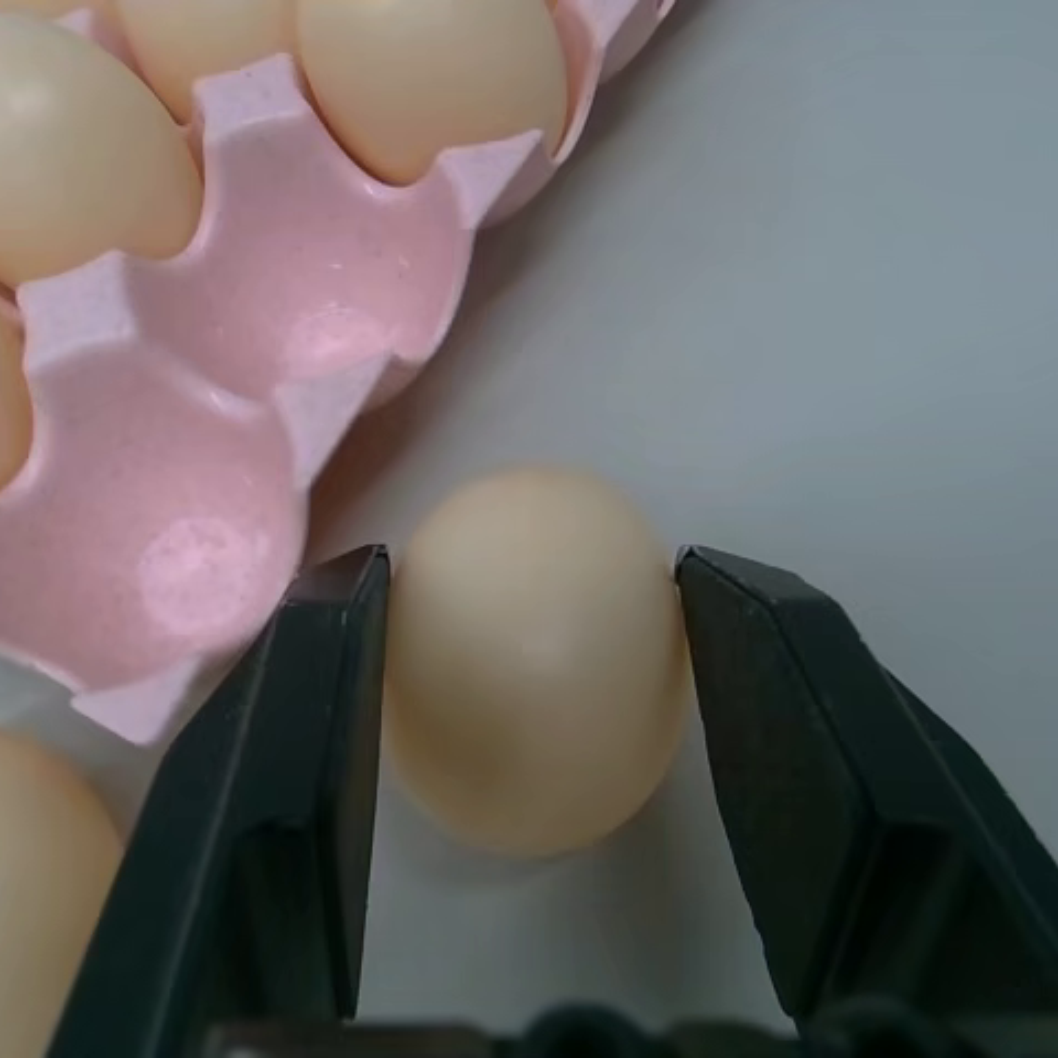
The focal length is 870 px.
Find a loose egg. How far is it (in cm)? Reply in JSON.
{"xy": [536, 655], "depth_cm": 9.1}
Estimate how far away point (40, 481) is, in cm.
12.5
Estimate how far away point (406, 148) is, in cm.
13.6
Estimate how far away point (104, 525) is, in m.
0.13
